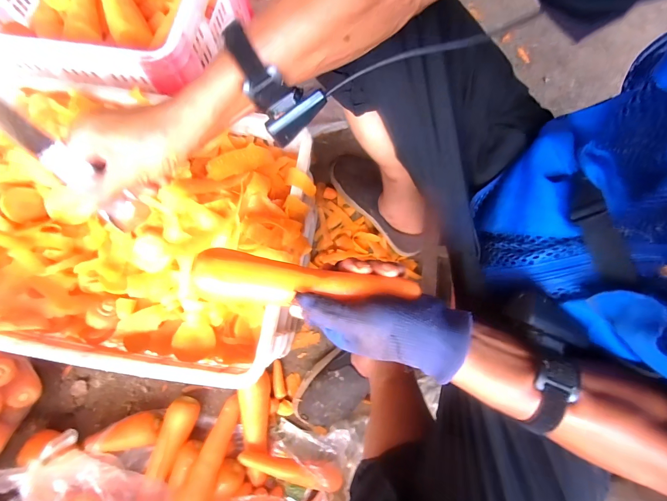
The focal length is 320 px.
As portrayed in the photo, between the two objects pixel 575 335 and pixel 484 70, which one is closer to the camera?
pixel 575 335

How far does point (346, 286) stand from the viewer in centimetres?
29.3

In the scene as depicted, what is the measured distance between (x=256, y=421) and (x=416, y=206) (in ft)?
1.574

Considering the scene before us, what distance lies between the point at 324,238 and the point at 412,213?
0.208m

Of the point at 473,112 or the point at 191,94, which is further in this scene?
the point at 473,112

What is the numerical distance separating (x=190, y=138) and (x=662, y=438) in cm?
45.3

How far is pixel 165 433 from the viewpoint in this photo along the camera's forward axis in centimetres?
55.2

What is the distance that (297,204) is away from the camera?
417 millimetres

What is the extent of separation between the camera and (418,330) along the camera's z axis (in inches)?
10.32

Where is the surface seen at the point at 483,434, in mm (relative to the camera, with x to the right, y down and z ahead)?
(147, 181, 318)

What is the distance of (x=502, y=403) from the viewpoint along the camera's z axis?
26.8cm

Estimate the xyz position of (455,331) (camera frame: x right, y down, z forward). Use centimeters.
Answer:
(10.2, 6.8, 27.0)

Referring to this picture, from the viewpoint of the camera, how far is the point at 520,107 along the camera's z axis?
401 mm

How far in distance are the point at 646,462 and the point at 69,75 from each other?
0.808m

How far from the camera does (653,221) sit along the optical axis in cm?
21.1

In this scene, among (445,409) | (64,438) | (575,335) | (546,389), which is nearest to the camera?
(546,389)

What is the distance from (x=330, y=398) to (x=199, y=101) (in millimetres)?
520

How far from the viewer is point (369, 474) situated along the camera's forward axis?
328 mm

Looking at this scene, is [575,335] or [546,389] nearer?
[546,389]

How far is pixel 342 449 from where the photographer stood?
58.1 centimetres

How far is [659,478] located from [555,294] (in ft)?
0.500

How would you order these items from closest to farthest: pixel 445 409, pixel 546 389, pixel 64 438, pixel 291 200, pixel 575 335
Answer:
1. pixel 546 389
2. pixel 575 335
3. pixel 445 409
4. pixel 291 200
5. pixel 64 438

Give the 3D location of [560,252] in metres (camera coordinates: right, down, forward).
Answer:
(0.218, 0.002, 0.310)
